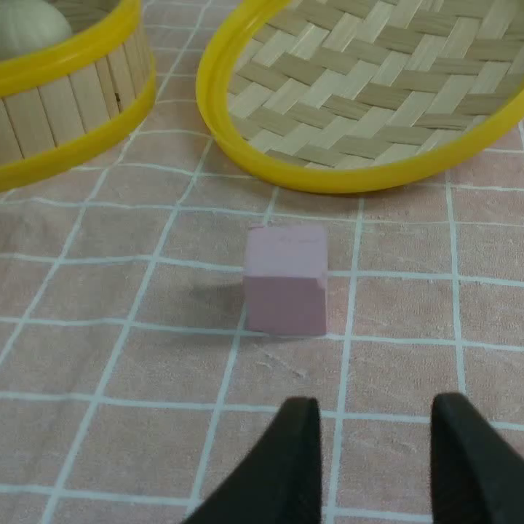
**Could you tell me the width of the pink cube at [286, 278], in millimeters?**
34 mm

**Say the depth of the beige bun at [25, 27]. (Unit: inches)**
Roughly 14.8 in.

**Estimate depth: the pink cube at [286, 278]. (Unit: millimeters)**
262 mm, roughly.

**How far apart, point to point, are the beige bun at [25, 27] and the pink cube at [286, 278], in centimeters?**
Around 24.0 cm, point to point.

